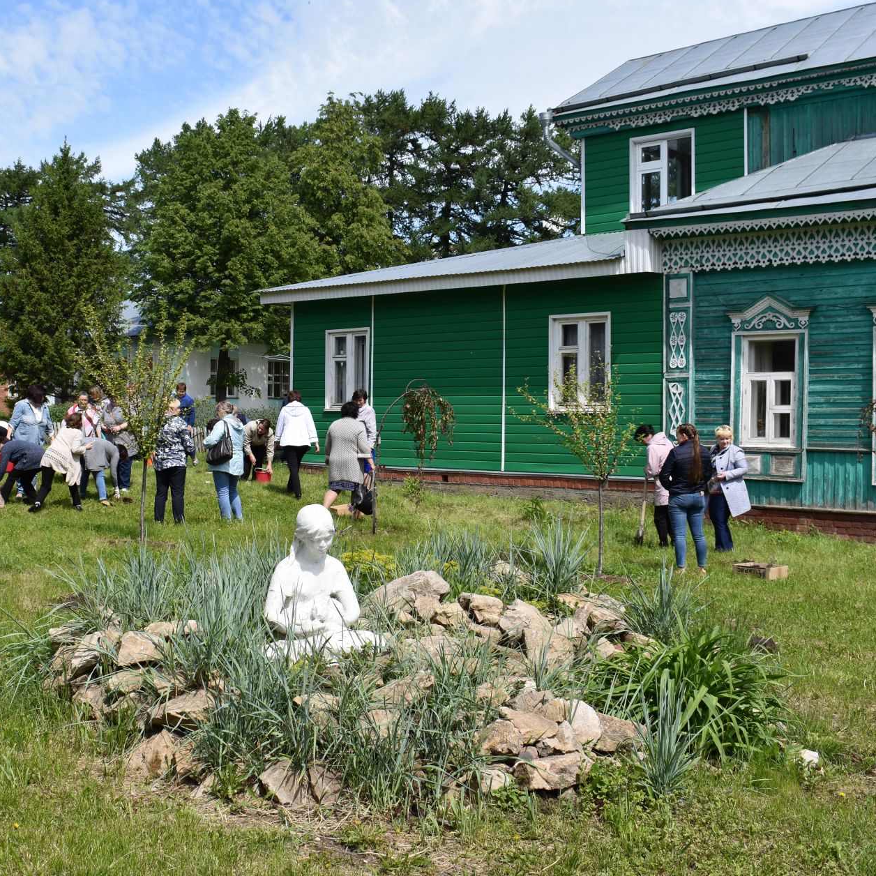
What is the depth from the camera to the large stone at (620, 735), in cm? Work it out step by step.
Edges: (593, 748), (638, 725)
Actual span across the line of sight ≈ 25.9 cm
Apparent span = √((638 - 593)² + (748 - 725)²) = 51 px
Focal length ≈ 1130 px
Distance = focal length · actual span / apparent span = 1130 · 25.9 / 51 = 573.9 cm
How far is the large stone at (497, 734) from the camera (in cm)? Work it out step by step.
Edges: (476, 738), (524, 738)
Actual span across the line of sight ≈ 23.3 cm
Apparent span = 524 - 476 = 48 px
Distance = focal length · actual span / apparent span = 1130 · 23.3 / 48 = 548.5 cm
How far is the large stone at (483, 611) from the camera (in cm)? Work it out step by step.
Edges: (458, 602), (502, 611)
Actual span across the line of sight ≈ 29.5 cm
Apparent span = √((502 - 458)² + (611 - 602)²) = 45 px
Distance = focal length · actual span / apparent span = 1130 · 29.5 / 45 = 740.8 cm
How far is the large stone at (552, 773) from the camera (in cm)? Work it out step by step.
Edges: (513, 775), (592, 762)
Actual span across the line of sight ≈ 38.2 cm
Apparent span = √((592 - 513)² + (775 - 762)²) = 80 px
Distance = focal length · actual span / apparent span = 1130 · 38.2 / 80 = 539.6 cm
